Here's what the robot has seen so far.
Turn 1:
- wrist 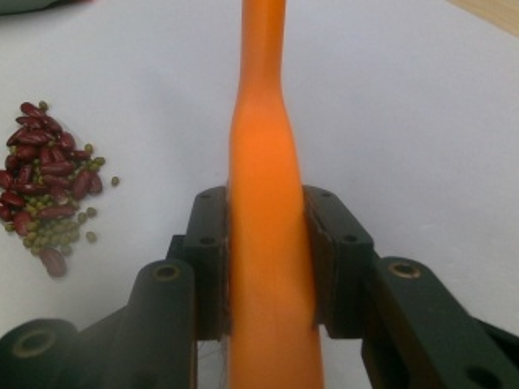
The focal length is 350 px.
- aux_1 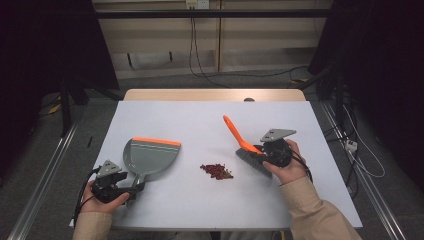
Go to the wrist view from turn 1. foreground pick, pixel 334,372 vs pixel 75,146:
pixel 334,372
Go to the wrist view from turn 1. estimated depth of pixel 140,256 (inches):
6
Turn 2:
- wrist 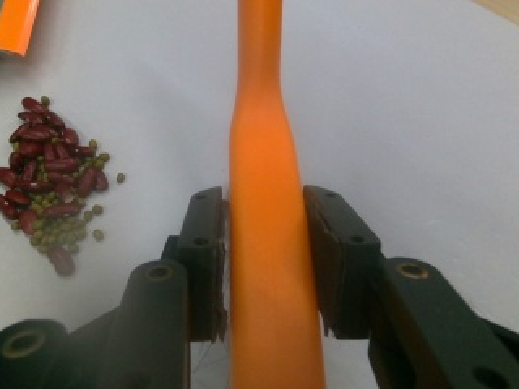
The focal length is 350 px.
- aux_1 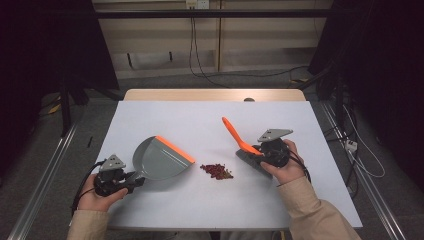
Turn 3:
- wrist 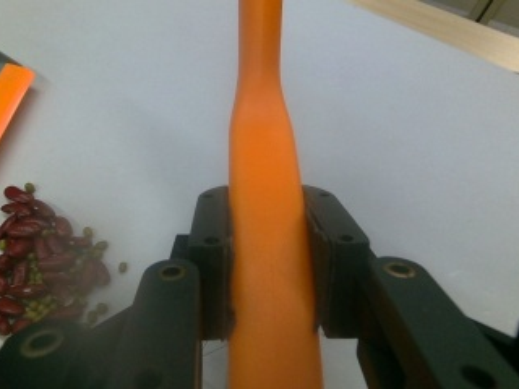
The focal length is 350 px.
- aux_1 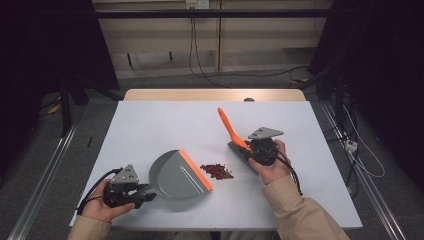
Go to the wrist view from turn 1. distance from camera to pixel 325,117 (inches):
9
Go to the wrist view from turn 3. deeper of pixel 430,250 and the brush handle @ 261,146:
pixel 430,250
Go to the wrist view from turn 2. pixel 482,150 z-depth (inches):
9
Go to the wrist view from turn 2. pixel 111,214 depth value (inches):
7
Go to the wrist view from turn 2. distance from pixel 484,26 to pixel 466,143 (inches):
5
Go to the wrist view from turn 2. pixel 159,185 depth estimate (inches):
7
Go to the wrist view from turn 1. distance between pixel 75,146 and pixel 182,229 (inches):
3
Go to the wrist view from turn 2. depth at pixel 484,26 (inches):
11
